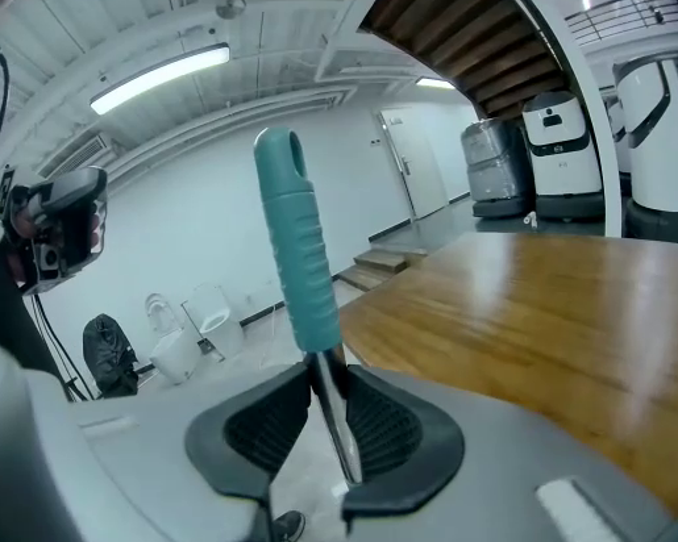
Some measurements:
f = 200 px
Which object has the greater depth, pixel (x=271, y=119) or pixel (x=165, y=369)?
Pixel (x=271, y=119).

Tell me how far into the scene pixel (x=435, y=176) sits, measured from the camera.
3.32 m.

What's the camera's distance to pixel (x=377, y=83)?
2.55 m.

i need the depth for pixel (x=357, y=238)
3.00 m.

Report the depth value at pixel (x=416, y=141).
3.08 m.

